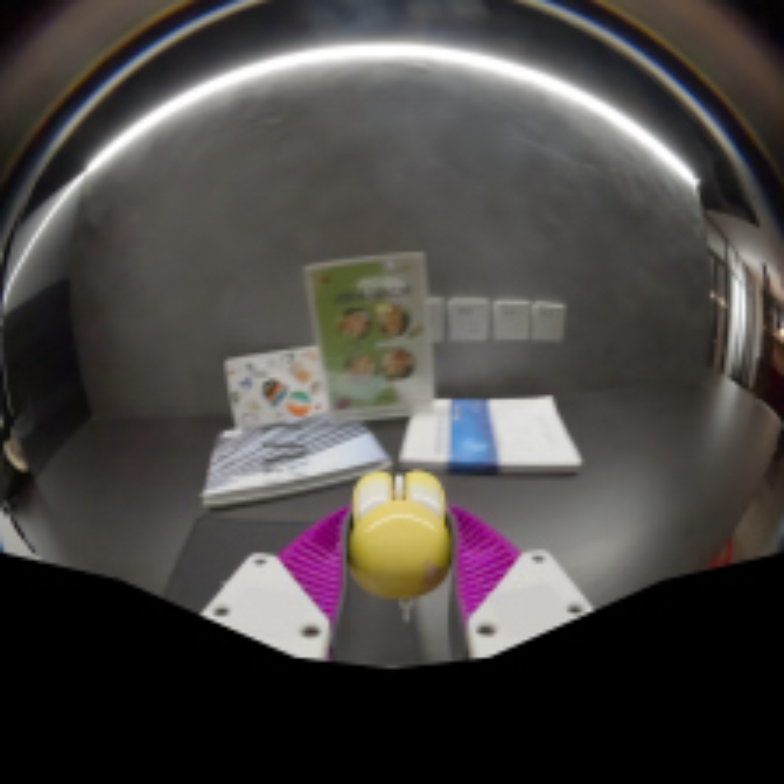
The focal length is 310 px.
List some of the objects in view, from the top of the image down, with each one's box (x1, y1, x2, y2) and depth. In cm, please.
white wall socket: [448, 298, 490, 343]; 63.0 cm
white wall socket: [427, 298, 444, 343]; 61.8 cm
white wall socket: [494, 301, 532, 340]; 63.9 cm
white wall socket: [532, 301, 567, 343]; 64.3 cm
white patterned card: [224, 346, 329, 430]; 62.5 cm
white book with blue band: [399, 396, 581, 472]; 52.3 cm
striped paperback book: [203, 416, 392, 508]; 48.7 cm
black mouse pad: [164, 514, 420, 665]; 22.3 cm

